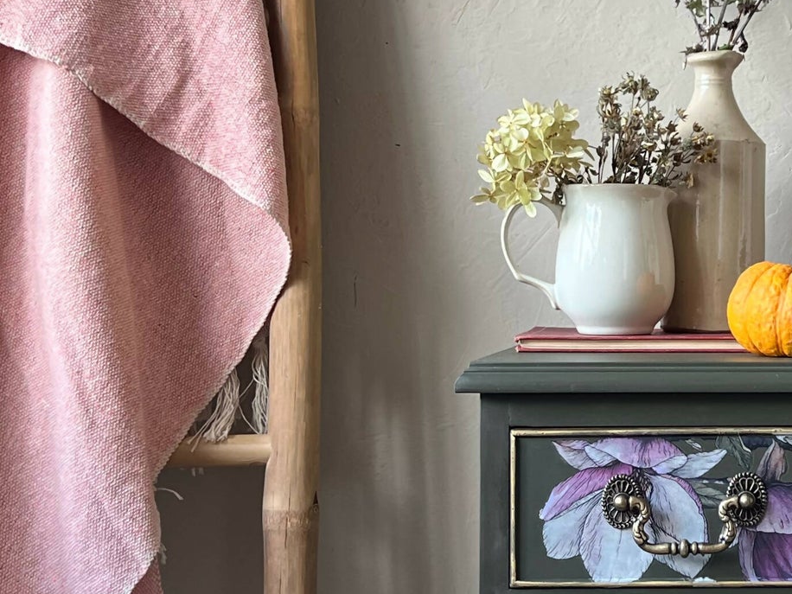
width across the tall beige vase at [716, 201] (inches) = 2.7
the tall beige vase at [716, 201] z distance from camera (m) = 1.440
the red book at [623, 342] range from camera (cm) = 136.4
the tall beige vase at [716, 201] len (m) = 0.225
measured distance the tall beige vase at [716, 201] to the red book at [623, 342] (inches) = 6.1
